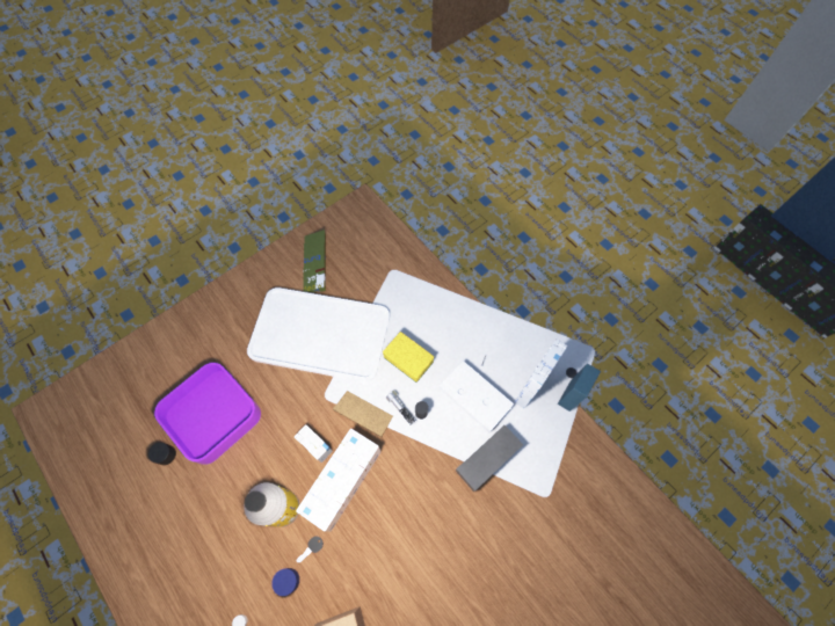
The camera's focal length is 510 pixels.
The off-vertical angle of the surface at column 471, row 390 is 90°.
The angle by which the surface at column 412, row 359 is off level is 0°.
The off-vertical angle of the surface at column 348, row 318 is 90°.
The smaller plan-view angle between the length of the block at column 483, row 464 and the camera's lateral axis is 41°.
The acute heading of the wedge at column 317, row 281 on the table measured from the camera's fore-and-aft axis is 4°.
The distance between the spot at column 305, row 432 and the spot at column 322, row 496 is 4.8 in.
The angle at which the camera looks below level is 66°.
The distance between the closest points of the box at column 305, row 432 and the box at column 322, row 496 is 0.8 in.
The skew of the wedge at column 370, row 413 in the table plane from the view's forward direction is 61°.
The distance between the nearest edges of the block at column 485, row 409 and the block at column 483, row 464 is 0.3 in.
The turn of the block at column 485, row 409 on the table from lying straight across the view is 43°.
